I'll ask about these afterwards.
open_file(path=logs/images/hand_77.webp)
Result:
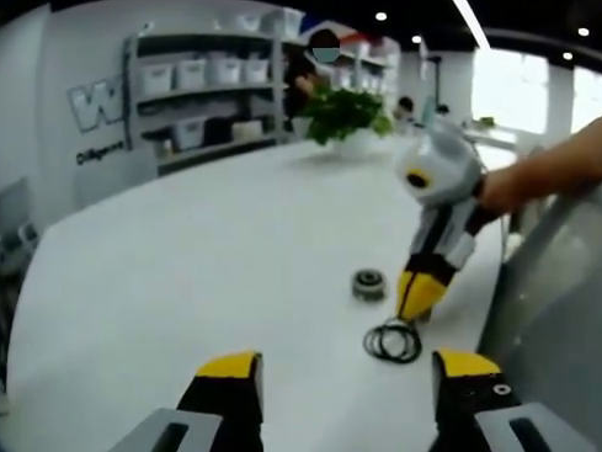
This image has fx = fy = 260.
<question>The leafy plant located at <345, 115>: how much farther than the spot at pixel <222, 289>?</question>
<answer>about 0.518 m</answer>
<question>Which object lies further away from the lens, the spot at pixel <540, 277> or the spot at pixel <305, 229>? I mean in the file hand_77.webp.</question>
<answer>the spot at pixel <305, 229></answer>
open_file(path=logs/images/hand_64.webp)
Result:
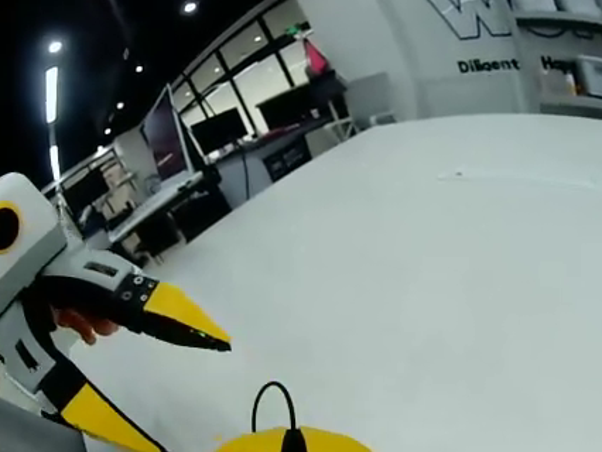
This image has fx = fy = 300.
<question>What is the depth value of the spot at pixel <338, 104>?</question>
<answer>about 2.409 m</answer>
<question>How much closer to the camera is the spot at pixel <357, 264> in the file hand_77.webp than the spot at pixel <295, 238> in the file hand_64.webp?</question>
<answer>0.067 m</answer>
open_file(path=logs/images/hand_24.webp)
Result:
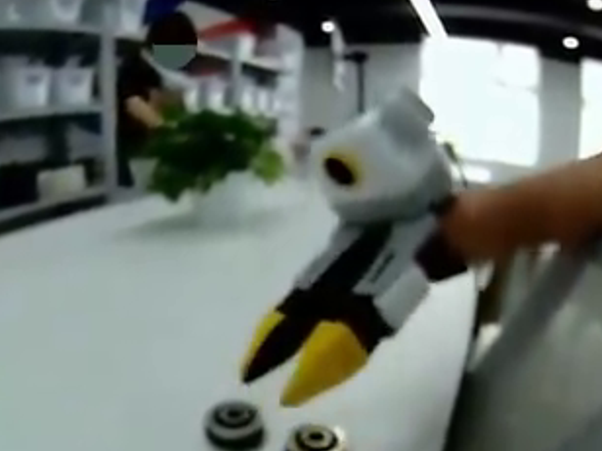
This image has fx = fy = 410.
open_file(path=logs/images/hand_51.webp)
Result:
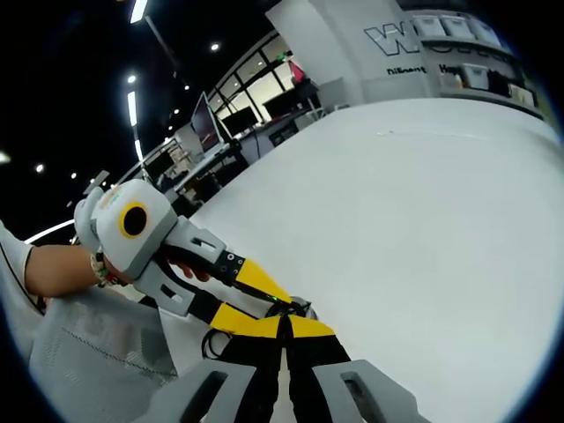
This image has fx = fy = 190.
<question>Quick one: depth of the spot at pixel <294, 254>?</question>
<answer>about 0.210 m</answer>
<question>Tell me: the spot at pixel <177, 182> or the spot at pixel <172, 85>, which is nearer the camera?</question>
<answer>the spot at pixel <177, 182></answer>
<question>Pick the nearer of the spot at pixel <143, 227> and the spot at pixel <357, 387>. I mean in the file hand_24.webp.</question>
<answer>the spot at pixel <357, 387></answer>
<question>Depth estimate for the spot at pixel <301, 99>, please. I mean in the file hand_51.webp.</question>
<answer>about 2.002 m</answer>
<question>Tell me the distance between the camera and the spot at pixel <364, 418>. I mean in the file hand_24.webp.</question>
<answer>about 0.297 m</answer>
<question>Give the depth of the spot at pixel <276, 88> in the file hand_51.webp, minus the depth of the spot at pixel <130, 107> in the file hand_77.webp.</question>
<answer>1.323 m</answer>
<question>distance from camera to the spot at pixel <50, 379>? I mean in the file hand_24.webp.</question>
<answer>about 0.324 m</answer>
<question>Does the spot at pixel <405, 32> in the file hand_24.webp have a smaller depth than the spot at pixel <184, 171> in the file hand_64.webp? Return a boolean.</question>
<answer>false</answer>
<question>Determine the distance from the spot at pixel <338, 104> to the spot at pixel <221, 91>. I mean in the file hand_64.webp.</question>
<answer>about 2.478 m</answer>
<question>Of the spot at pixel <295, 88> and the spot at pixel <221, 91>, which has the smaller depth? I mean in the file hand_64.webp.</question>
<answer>the spot at pixel <295, 88></answer>
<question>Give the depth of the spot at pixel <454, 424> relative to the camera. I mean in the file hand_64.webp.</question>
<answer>about 0.122 m</answer>
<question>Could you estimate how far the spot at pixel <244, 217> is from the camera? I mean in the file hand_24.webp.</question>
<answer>about 1.070 m</answer>
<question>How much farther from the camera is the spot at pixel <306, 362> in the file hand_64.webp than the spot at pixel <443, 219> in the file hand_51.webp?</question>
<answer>0.071 m</answer>
